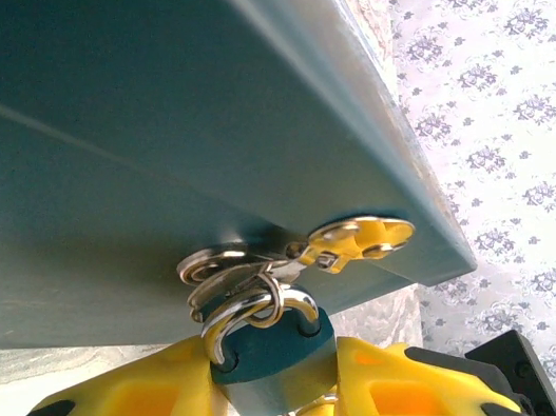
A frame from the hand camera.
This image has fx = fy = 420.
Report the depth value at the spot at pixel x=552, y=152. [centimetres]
roughly 55cm
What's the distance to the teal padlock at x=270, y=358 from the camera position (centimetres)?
roughly 8cm
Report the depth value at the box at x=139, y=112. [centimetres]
roughly 4cm
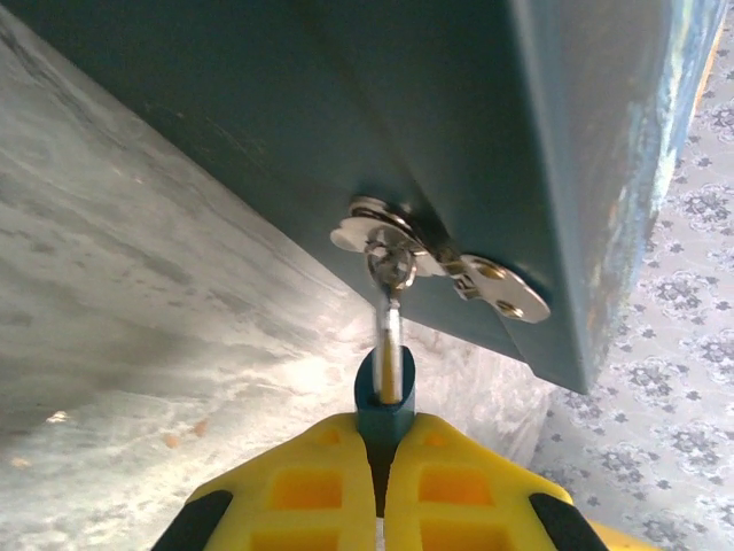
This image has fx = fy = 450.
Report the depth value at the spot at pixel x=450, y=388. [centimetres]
roughly 25cm
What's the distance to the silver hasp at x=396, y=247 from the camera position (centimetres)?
roughly 7cm
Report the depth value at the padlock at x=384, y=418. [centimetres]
roughly 8cm
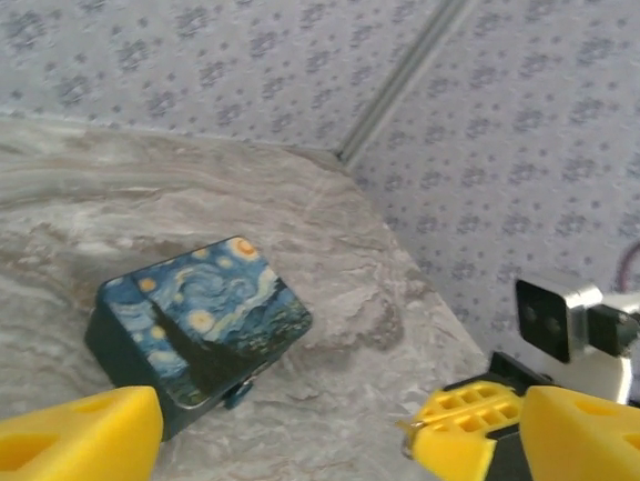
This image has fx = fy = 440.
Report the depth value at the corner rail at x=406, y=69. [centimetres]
roughly 84cm
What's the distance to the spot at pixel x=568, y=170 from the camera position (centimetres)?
roughly 68cm
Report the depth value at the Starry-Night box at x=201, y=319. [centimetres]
roughly 38cm
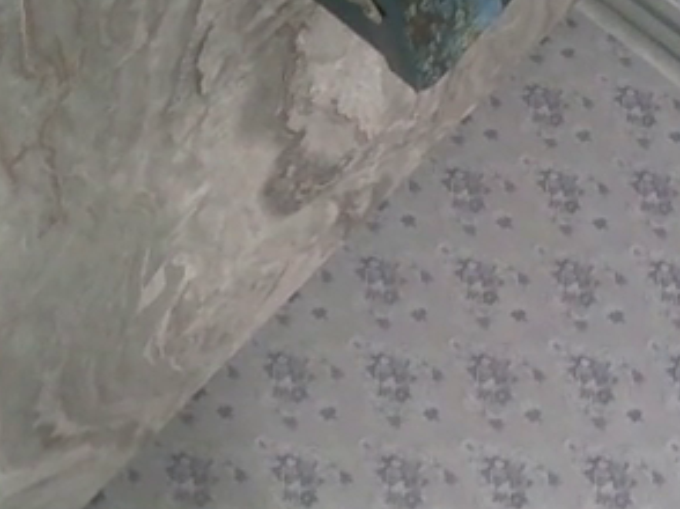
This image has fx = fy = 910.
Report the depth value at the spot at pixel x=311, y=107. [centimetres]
roughly 49cm
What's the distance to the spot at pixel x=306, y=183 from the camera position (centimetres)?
roughly 57cm
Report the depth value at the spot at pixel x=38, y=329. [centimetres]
roughly 42cm
